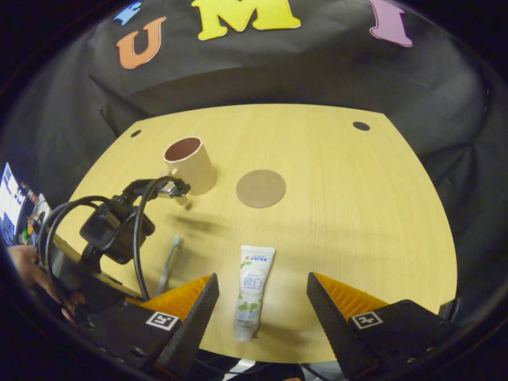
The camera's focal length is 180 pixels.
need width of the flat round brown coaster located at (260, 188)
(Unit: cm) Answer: 9.6
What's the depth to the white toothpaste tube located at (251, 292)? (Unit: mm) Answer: 203
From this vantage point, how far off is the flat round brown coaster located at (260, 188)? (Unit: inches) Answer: 13.5
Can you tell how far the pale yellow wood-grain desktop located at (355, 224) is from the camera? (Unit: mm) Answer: 279
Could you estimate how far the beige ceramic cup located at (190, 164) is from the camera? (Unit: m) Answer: 0.287
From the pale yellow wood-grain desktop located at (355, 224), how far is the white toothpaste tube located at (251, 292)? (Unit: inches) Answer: 8.1
